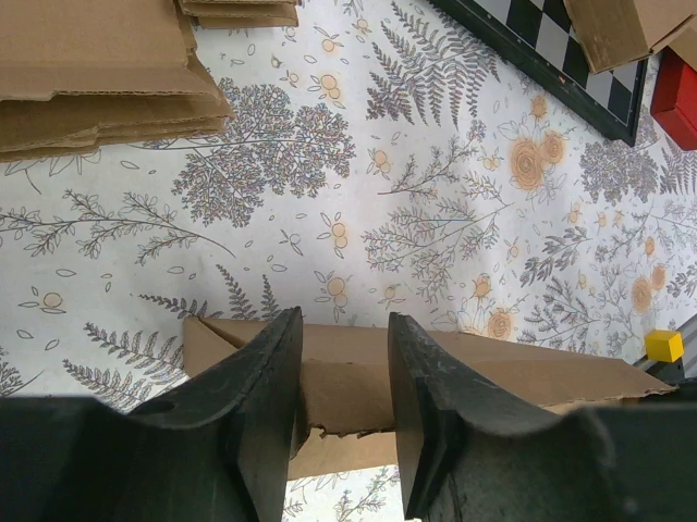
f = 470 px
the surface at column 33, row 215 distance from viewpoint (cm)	22.2
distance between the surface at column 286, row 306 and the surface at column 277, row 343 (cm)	17.6
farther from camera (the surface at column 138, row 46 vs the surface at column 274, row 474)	surface at column 138, row 46
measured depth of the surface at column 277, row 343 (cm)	11.3
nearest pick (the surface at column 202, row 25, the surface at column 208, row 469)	surface at column 208, row 469
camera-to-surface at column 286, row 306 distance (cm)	28.7
